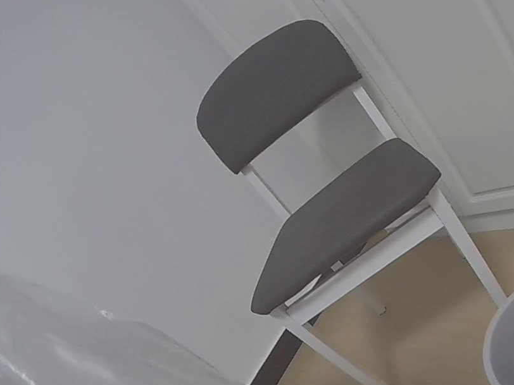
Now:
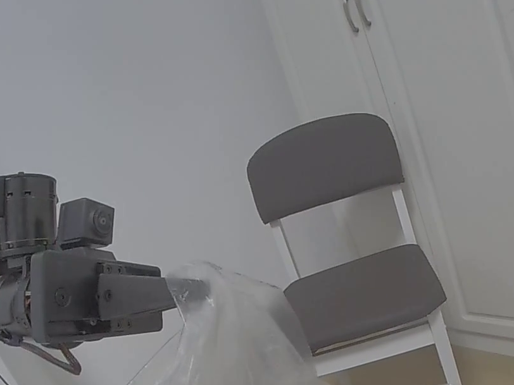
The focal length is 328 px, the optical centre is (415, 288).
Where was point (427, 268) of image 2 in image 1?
[414, 155]
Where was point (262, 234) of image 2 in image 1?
[237, 184]
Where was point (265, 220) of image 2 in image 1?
[234, 169]
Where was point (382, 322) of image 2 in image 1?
[380, 219]
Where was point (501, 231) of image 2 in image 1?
[481, 94]
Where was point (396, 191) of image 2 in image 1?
[357, 90]
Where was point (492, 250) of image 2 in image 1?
[478, 119]
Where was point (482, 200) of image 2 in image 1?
[450, 67]
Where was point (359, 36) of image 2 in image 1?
out of view
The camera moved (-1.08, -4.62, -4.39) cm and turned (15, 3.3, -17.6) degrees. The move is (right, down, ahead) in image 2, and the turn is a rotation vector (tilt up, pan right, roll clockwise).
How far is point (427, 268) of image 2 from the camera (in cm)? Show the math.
Same point in image 1: (414, 155)
Lens distortion: too large to triangulate
Depth ≈ 65.8 cm
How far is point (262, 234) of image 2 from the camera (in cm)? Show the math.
Same point in image 1: (237, 184)
Lens distortion: too large to triangulate
Depth ≈ 111.8 cm
